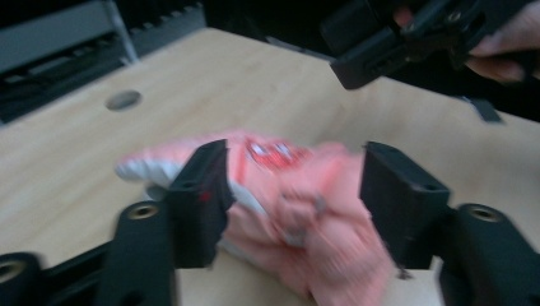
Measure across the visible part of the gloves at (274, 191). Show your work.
Actual size ~ 10.2 cm
Edge pixels: (236, 256), (301, 146)
Size in the image = sqrt((301 - 236)**2 + (256 - 146)**2) = 128 px
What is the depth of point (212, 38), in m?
0.53
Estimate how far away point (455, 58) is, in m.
0.15
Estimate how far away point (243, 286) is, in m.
0.21
